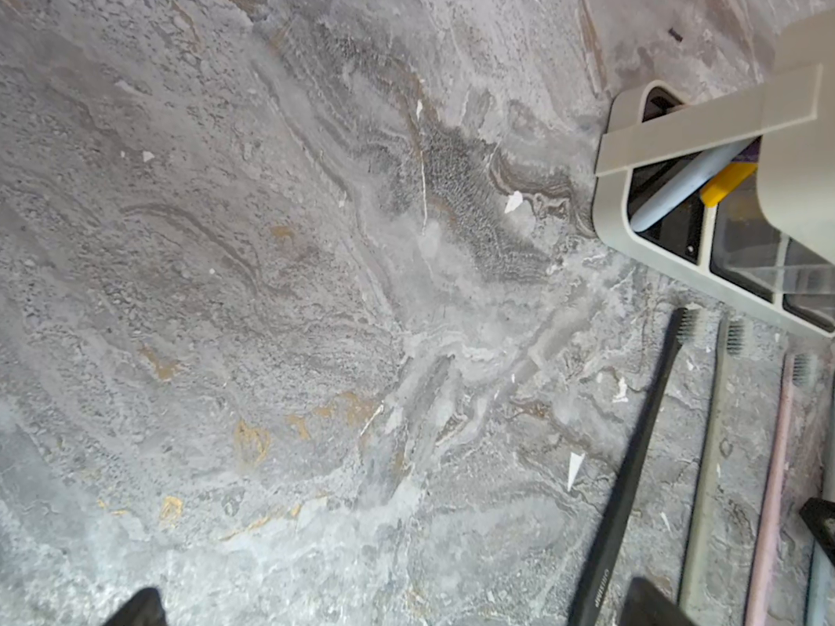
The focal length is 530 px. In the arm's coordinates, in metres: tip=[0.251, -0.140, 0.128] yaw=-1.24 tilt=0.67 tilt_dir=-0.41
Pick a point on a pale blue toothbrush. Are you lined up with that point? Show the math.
Pale blue toothbrush: pixel (834, 449)
Going straight down, the gripper lands at: (248, 452)
Gap right in the picture ≈ 0.422 m
Gap up in the picture ≈ -0.048 m
Picture right, in the arm's axes = (cos(yaw), sin(yaw)) = (cos(-1.24), sin(-1.24)) = (0.325, -0.946)
Picture up, in the arm's axes = (-sin(yaw), cos(yaw)) = (0.946, 0.325)
Move = gap right × picture right + gap up × picture up = 0.422 × (0.325, -0.946) + (-0.048) × (0.946, 0.325) = (0.092, -0.415) m
New position = tip + move = (0.251, -0.140) + (0.092, -0.415) = (0.343, -0.555) m
Distance to move = √(0.092² + (-0.415)²) = 0.425 m
Lined up (within 0.02 m)? 0.425 ≥ 0.02, so no
